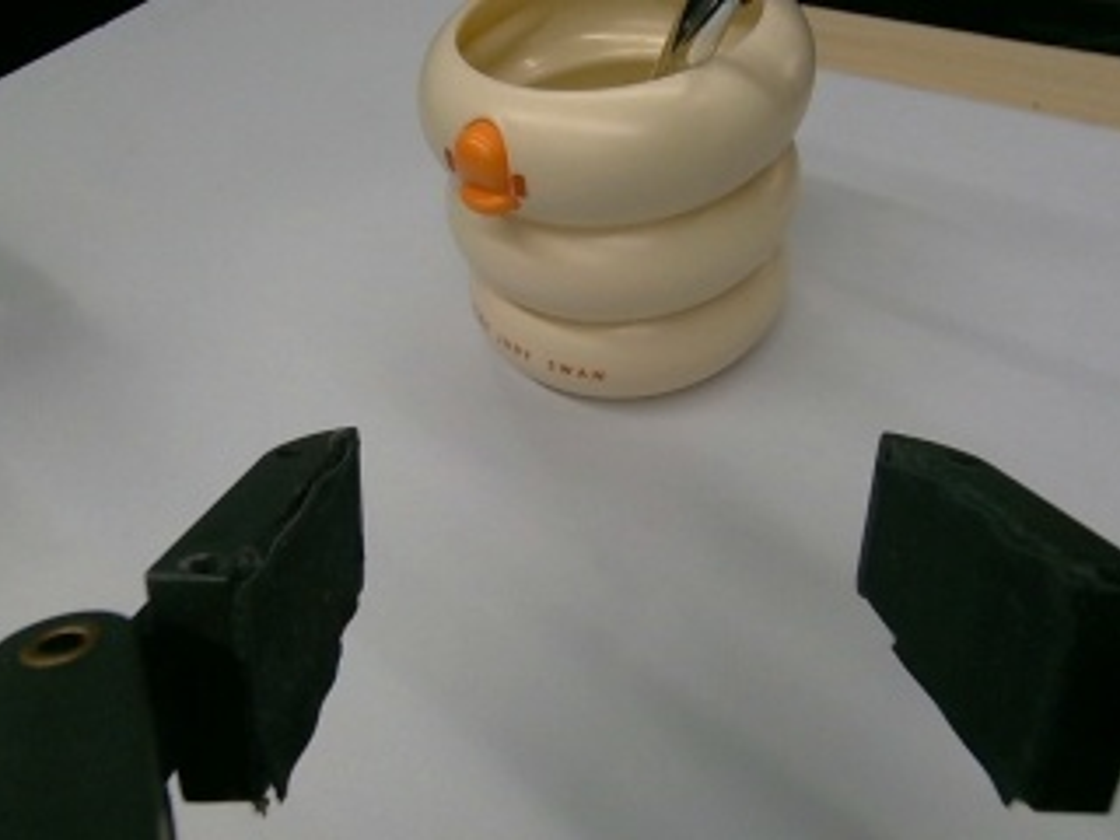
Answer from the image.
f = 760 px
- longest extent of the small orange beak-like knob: 21 millimetres
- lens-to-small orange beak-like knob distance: 175 millimetres
